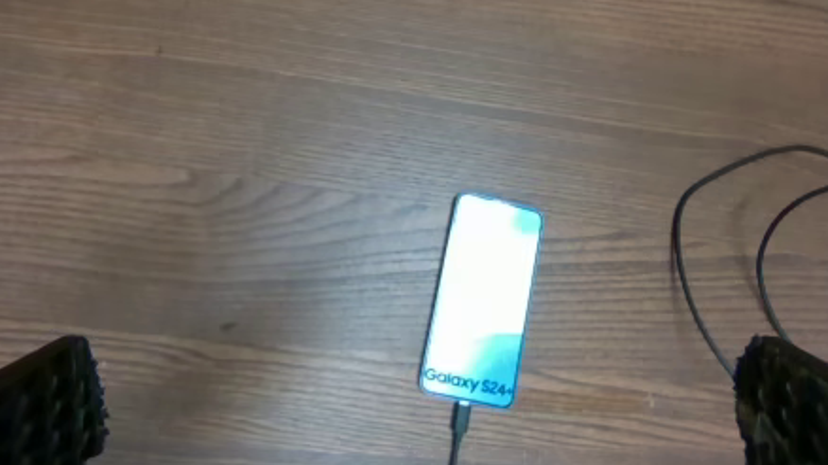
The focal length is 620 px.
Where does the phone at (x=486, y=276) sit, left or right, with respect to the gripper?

Right

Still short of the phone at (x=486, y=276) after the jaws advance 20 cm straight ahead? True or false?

True

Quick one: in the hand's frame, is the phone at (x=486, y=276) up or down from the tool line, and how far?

23.0 cm down

